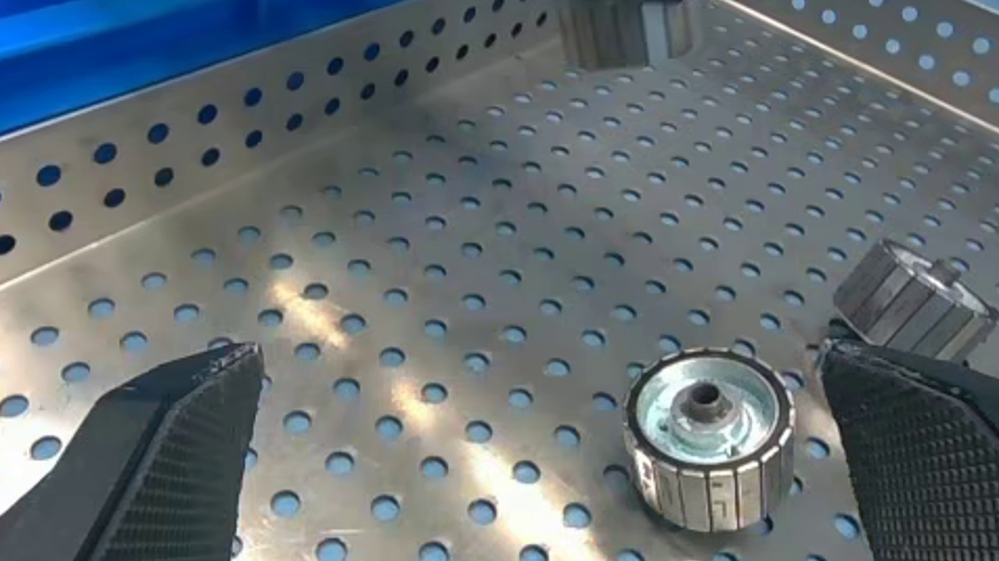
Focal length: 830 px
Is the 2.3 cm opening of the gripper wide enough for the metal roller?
No.
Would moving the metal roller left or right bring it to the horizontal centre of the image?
Left.
